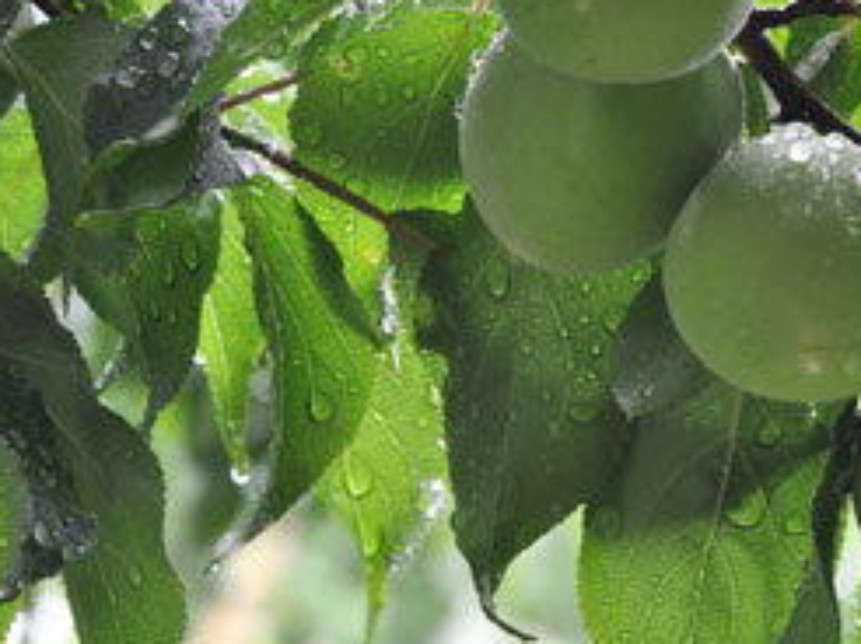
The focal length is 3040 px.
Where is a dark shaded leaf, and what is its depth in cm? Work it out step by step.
Location: (519, 393)
Opposite edges: (470, 211), (495, 614)
Size in pixels = sqrt((495 - 470)^2 + (614 - 211)^2) = 404 px
True size: about 5.6 cm
Depth = focal length * true size / size in pixels = 3040 * 5.6 / 404 = 42.1 cm
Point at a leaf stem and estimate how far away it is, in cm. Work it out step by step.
Location: (327, 187)
Opposite edges: (222, 127), (439, 246)
Size in pixels = sqrt((439 - 222)^2 + (246 - 127)^2) = 247 px
True size: about 3.6 cm
Depth = focal length * true size / size in pixels = 3040 * 3.6 / 247 = 44.3 cm
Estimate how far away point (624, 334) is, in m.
0.42
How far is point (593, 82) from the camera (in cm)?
39.8
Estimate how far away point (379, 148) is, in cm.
43.7
